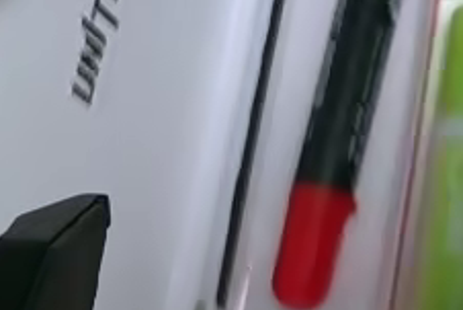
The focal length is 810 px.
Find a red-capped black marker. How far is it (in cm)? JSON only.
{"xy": [320, 202], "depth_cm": 21.3}
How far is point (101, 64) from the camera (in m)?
0.201
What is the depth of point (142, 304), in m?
0.206
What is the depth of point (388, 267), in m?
0.213
